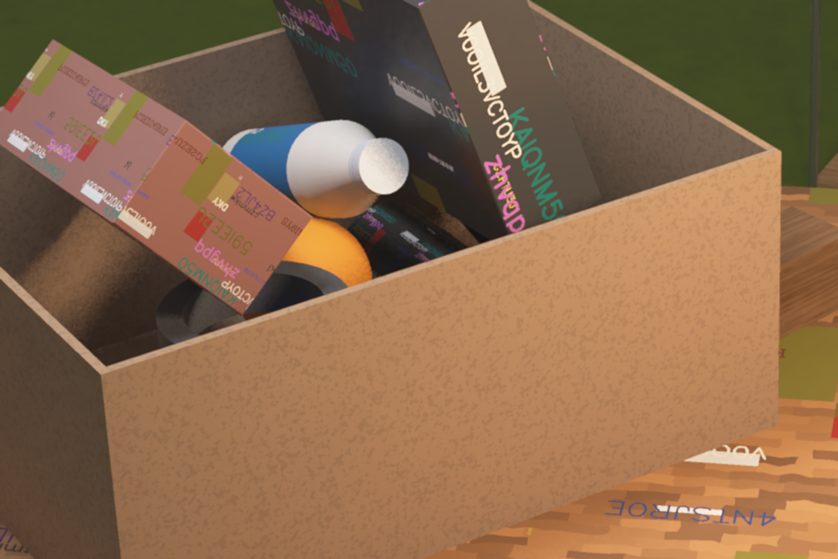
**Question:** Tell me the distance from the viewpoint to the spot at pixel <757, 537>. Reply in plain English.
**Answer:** The spot at pixel <757, 537> is at a depth of 163 cm.

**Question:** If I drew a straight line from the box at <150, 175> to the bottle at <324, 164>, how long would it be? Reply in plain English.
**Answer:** A string stretched from the box at <150, 175> to the bottle at <324, 164> would measure 15 cm.

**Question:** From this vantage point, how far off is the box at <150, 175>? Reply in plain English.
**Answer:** Looking through the camera, the box at <150, 175> is about 157 cm away.

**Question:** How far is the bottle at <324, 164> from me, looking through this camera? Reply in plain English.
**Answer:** The distance from the camera to the bottle at <324, 164> comes out to 170 cm.

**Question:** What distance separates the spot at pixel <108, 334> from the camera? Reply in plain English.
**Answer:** The image puts the spot at pixel <108, 334> at a depth of 183 cm.

